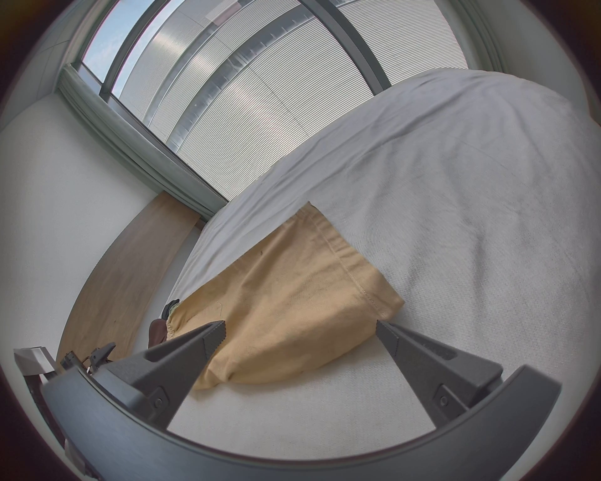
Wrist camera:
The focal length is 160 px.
closest to cam between point column 241, row 204 and point column 293, row 307? Tell me briefly.
Point column 293, row 307, it seems.
Is point column 287, row 171 further away from the camera than point column 280, row 321?
Yes
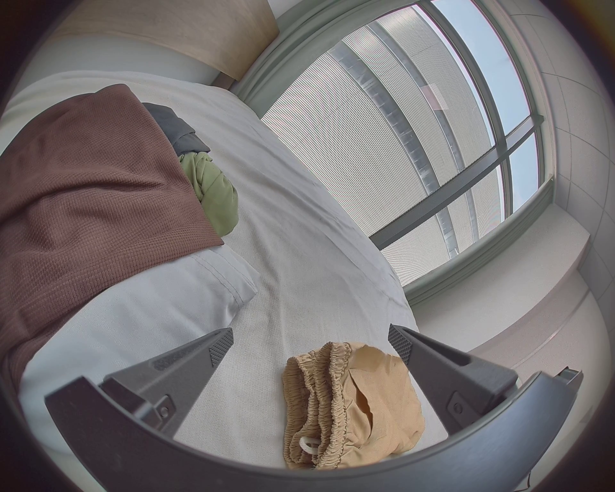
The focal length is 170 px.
closest to cam between point column 316, row 399 and point column 348, row 104? Tell me briefly.
Point column 316, row 399, it seems.
Is point column 367, row 222 further away from the camera than point column 235, row 180?
Yes
